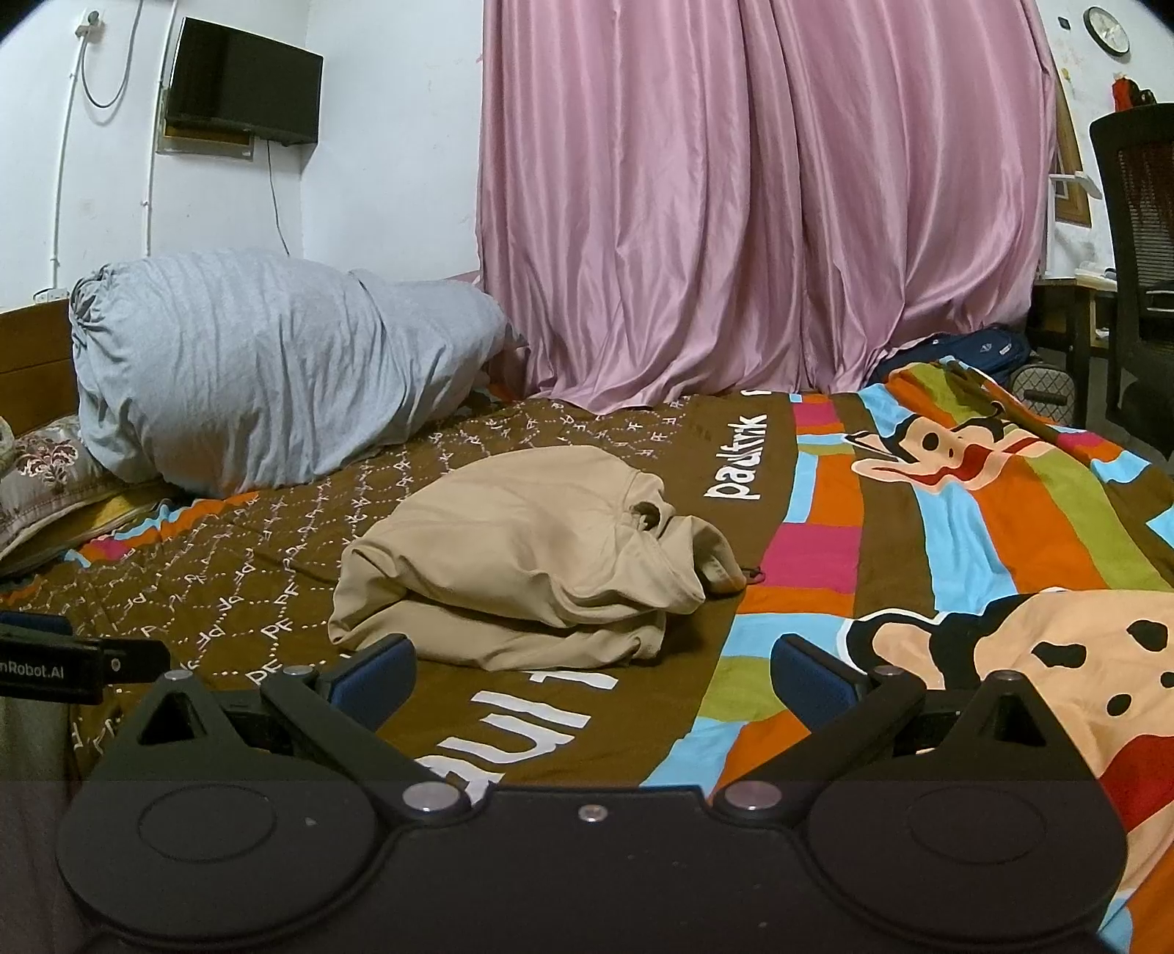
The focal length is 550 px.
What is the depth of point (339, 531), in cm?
63.2
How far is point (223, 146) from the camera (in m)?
1.240
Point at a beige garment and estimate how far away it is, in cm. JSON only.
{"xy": [552, 558], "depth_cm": 35.9}
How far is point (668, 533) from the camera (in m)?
0.363
